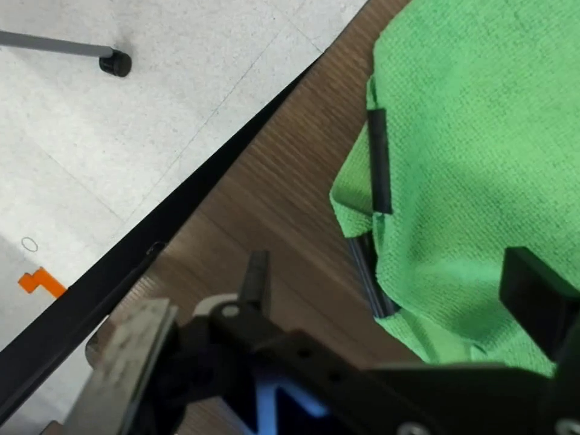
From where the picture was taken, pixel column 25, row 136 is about 111.6 centimeters away.
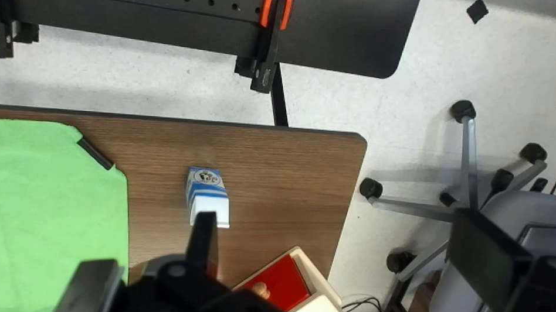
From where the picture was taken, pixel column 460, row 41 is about 135.9 centimeters away.
